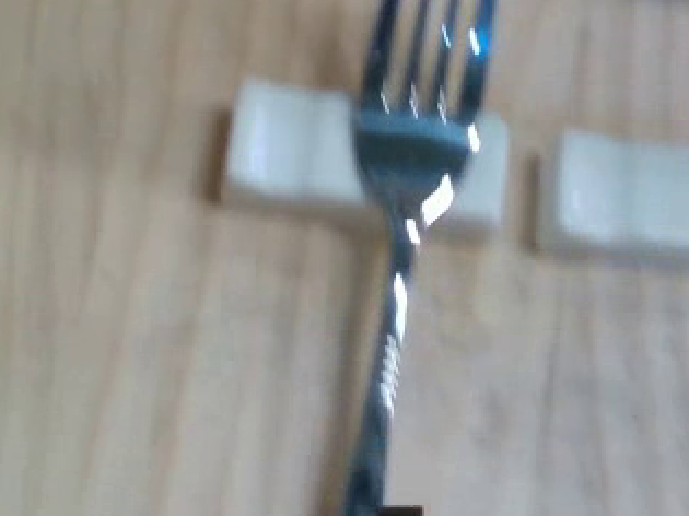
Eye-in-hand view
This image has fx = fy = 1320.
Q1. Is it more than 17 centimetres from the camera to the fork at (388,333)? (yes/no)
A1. yes

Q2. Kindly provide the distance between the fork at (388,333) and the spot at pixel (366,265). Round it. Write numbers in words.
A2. three centimetres

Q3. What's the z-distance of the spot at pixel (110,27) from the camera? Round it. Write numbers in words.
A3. thirty-eight centimetres

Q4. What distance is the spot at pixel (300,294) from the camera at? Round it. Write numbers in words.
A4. thirty-six centimetres

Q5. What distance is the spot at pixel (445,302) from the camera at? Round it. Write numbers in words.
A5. thirty-six centimetres

